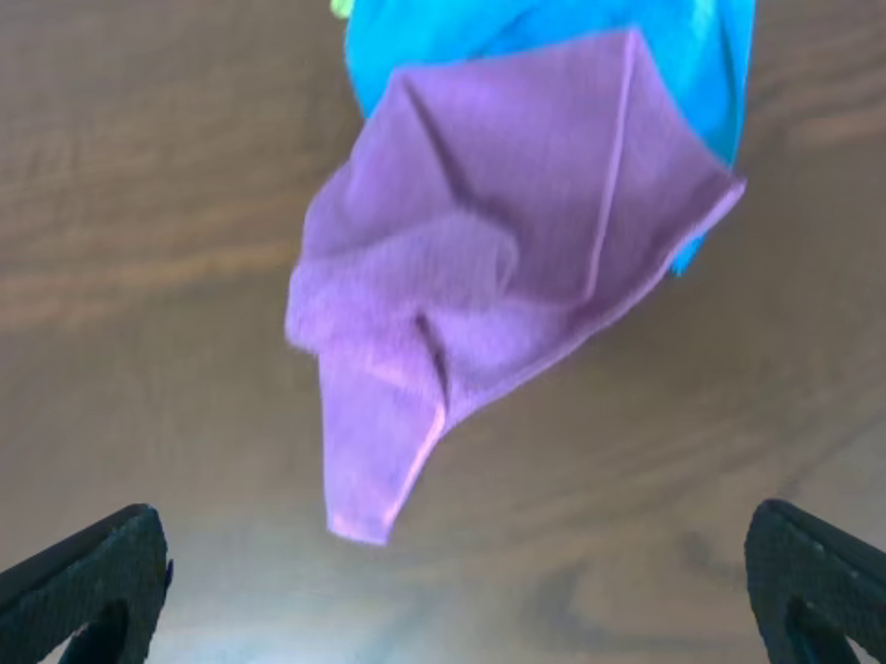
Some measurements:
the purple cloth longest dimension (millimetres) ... 225
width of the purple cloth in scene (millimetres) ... 147
